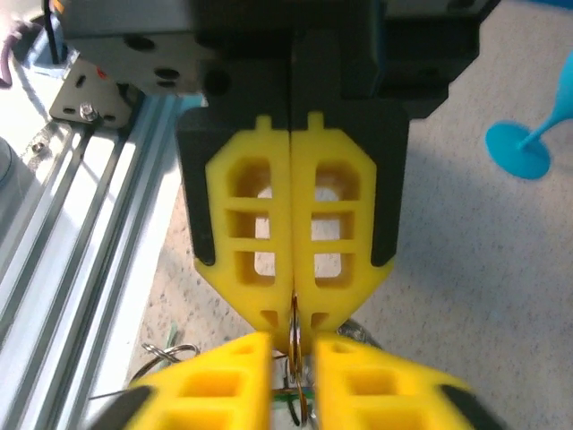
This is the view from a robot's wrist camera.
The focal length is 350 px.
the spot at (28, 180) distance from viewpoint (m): 0.282
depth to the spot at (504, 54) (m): 0.442
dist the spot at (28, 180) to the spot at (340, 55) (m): 0.304
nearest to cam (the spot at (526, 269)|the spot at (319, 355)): spot at (319, 355)
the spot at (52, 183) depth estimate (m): 0.284
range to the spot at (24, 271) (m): 0.254
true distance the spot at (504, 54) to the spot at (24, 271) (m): 0.563
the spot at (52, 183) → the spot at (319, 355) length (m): 0.294
